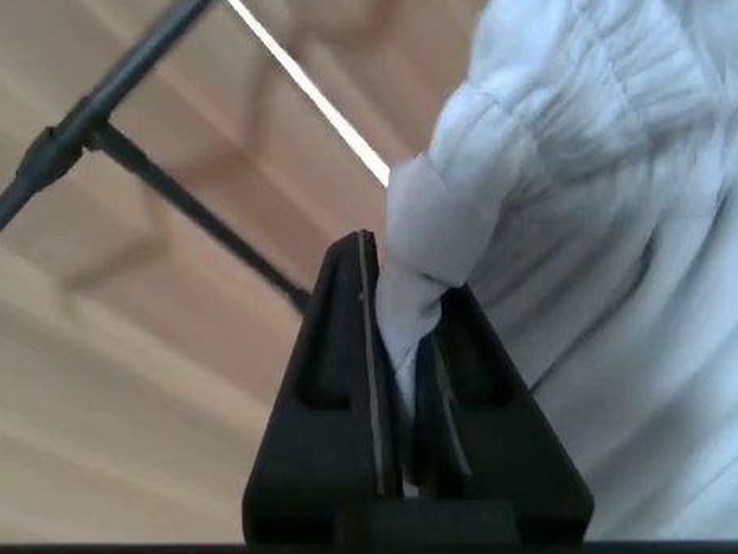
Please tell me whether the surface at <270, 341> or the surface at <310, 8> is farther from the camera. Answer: The surface at <270, 341>.
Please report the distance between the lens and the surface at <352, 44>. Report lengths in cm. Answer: 62.9 centimeters.
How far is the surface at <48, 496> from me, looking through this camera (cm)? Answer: 87.0 centimeters.
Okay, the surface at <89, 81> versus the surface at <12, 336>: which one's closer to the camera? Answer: The surface at <89, 81>.
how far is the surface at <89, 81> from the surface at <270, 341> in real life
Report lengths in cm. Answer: 46.8 centimeters.
